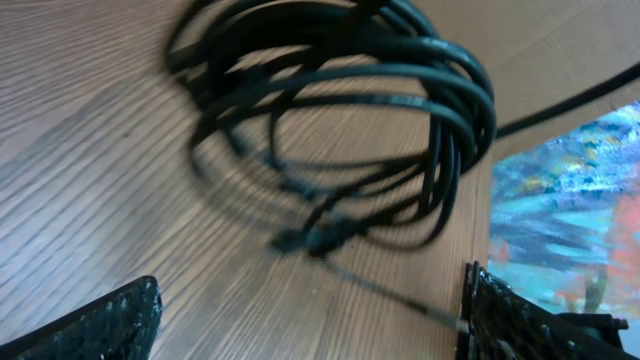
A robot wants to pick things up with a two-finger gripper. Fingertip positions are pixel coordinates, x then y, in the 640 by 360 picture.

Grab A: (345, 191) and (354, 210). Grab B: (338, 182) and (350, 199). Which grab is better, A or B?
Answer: B

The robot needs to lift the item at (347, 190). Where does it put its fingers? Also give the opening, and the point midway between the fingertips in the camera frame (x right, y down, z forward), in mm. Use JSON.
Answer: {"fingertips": [[337, 183], [348, 201]], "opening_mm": 25, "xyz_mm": [26, 15, 392]}

